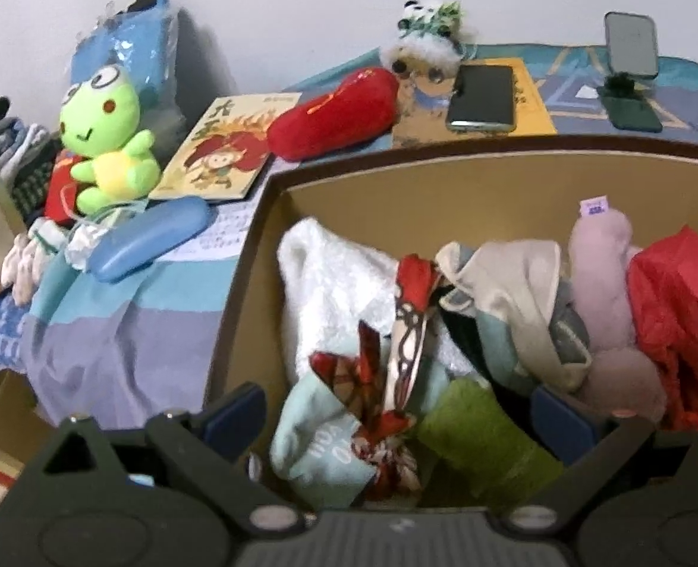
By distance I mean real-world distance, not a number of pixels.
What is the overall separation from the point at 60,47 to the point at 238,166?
0.532 metres

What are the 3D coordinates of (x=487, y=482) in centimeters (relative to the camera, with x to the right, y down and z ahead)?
(5.8, 8.7, 17.2)

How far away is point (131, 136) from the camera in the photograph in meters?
0.470

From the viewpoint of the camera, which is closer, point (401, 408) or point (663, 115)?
point (401, 408)

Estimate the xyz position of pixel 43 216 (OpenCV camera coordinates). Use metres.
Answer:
(-0.496, -0.104, 0.579)

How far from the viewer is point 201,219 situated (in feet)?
1.451

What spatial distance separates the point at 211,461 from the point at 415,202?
0.770 feet

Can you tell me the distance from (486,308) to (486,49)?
0.497 metres

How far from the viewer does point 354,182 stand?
0.899ft

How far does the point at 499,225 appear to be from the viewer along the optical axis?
0.950ft

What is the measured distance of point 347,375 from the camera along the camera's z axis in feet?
0.625

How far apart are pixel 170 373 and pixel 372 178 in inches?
8.98

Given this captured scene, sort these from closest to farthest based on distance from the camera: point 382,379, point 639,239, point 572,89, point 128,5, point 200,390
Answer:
point 382,379, point 639,239, point 200,390, point 572,89, point 128,5

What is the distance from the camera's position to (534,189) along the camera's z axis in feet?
0.886

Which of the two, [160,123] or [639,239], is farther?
[160,123]

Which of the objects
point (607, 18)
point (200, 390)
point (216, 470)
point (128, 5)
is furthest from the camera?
point (128, 5)

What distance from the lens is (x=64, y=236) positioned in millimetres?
456

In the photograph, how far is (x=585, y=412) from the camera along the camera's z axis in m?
0.095

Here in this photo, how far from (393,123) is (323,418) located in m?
0.359

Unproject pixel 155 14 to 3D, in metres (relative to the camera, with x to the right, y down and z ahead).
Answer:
(-0.282, -0.369, 0.490)

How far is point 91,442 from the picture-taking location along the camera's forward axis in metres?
0.075

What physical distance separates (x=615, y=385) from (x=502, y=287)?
8.0 cm
